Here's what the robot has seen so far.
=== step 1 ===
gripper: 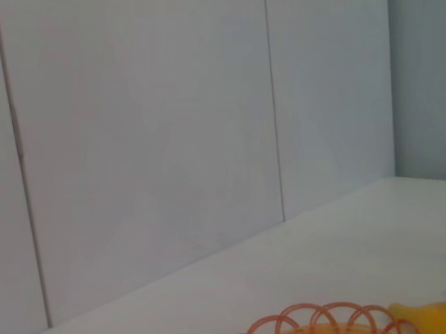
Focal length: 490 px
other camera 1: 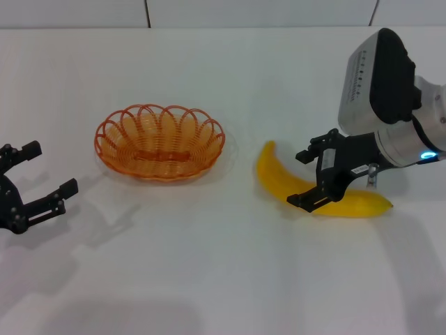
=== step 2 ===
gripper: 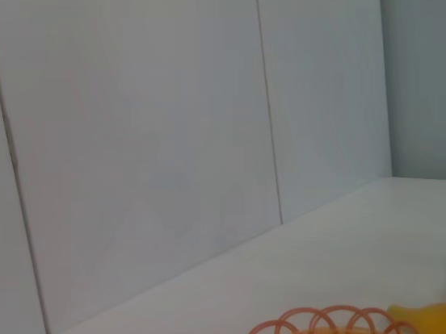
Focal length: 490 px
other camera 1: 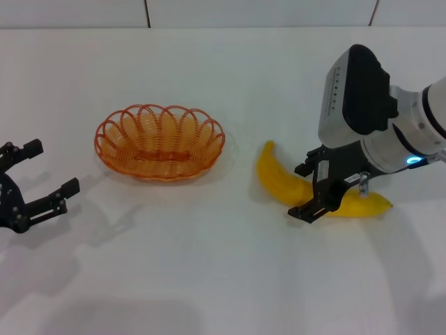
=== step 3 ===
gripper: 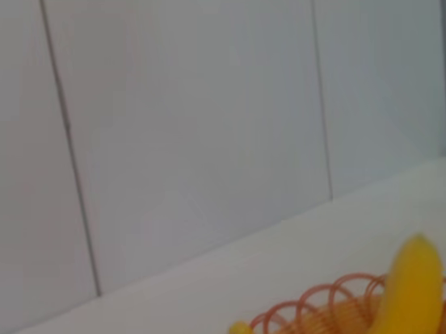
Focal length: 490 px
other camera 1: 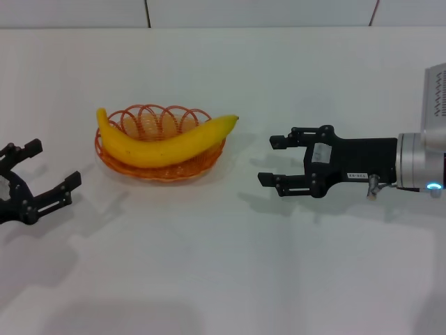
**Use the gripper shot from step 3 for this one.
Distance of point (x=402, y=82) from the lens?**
0.842 m

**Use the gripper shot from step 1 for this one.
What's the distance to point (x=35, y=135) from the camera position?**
0.475 m

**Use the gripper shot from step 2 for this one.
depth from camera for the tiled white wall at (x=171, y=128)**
0.595 m

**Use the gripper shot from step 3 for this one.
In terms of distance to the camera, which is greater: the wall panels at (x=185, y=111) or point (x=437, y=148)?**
point (x=437, y=148)

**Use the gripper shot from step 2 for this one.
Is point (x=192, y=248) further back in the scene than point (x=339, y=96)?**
nope

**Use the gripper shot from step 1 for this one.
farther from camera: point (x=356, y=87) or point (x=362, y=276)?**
point (x=356, y=87)

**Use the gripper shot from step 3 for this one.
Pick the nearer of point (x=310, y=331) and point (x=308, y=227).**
point (x=310, y=331)

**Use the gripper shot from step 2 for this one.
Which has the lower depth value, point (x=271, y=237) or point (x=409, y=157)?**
point (x=271, y=237)

